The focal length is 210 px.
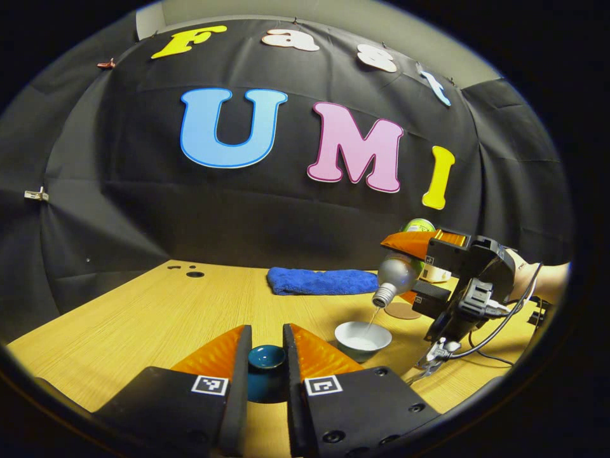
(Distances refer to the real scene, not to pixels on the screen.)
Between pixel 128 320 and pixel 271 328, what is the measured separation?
0.24 m

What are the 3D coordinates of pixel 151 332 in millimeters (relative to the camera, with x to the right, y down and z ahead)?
(-209, 170, 191)

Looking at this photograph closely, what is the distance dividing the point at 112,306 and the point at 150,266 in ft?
1.25

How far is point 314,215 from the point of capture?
660mm

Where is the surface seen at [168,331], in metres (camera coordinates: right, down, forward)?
(-0.192, 0.172, 0.212)

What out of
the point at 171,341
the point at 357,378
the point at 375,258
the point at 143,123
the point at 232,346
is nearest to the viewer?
the point at 357,378

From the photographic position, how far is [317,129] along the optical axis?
594mm

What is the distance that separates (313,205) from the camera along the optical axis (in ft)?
2.13

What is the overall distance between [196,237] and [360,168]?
60.8 cm

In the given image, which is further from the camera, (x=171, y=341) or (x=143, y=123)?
(x=143, y=123)

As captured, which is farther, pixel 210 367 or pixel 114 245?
pixel 114 245

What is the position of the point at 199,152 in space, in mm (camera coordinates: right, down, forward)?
(-295, -258, 498)

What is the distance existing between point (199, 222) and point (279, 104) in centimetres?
51.2

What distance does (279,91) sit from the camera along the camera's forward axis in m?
0.53

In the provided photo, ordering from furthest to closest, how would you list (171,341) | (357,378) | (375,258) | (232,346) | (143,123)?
(375,258) → (143,123) → (171,341) → (232,346) → (357,378)

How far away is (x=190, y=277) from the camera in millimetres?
484

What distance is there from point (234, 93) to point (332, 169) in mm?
432

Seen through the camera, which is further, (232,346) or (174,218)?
(174,218)

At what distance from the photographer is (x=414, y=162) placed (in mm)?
715

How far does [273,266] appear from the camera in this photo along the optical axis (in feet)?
2.23

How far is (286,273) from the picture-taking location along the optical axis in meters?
0.58

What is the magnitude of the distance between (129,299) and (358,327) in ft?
1.34

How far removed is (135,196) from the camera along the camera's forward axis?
0.46m
